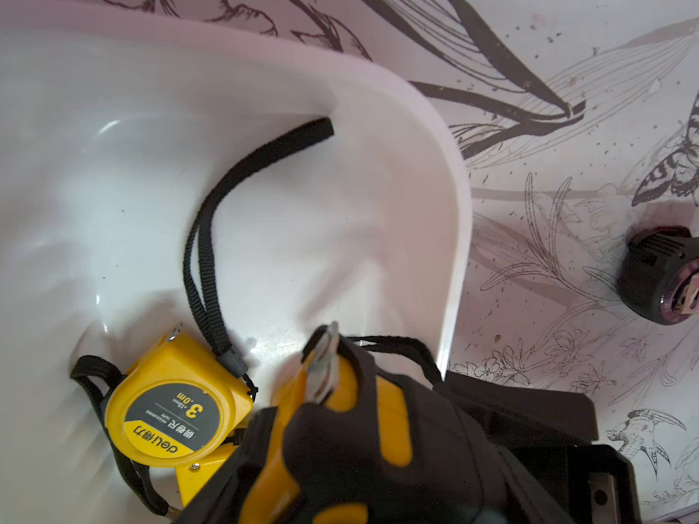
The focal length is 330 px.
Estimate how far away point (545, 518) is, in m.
0.062
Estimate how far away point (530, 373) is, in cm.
25.1
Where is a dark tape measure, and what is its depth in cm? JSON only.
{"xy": [677, 268], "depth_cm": 20.9}
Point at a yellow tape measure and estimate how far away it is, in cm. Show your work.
Pixel: (178, 405)
Endpoints: (130, 369), (216, 447)
Span in pixels = √((216 - 130)² + (447 - 369)²) = 116 px
True span ≈ 5.4 cm
Depth = focal length · true span / span in pixels = 330 · 5.4 / 116 = 15.4 cm
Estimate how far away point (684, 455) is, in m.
0.371
